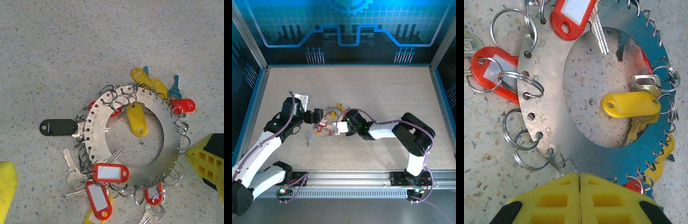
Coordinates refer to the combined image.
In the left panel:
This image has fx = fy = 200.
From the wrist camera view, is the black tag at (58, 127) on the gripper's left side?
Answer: Yes.
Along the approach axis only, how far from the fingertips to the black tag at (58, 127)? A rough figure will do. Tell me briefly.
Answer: The approach depth from the fingertips to the black tag at (58, 127) is about 15 cm.
